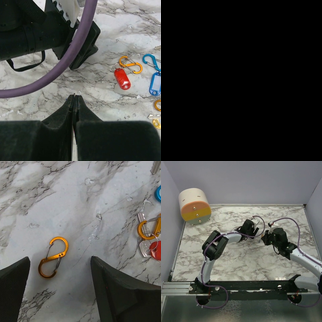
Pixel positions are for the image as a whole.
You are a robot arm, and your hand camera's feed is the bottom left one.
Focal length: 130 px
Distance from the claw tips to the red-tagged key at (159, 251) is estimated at 111 mm.
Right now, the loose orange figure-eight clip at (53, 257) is 9 mm from the gripper tips.
